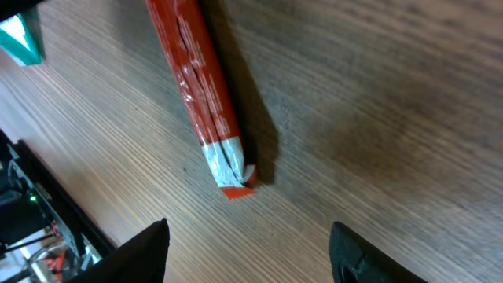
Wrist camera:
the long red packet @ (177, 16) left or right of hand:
Left
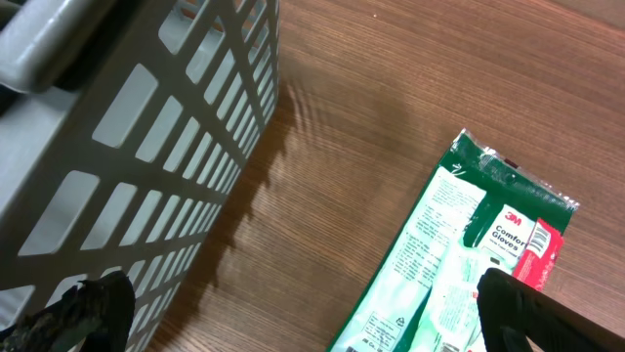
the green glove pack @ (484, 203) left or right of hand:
Right
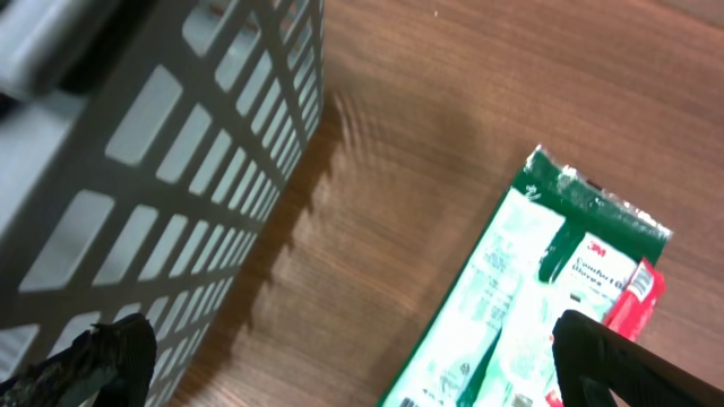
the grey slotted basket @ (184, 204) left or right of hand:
Left
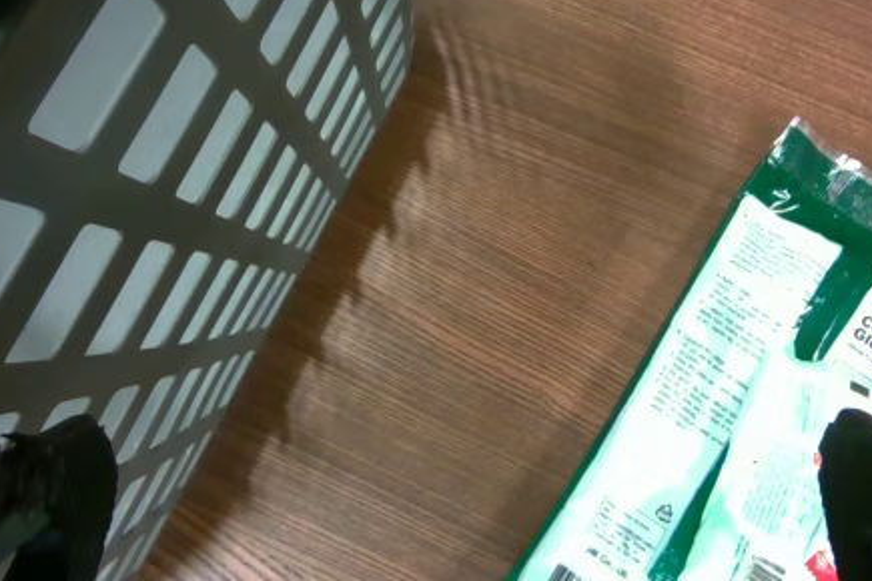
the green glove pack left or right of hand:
Right
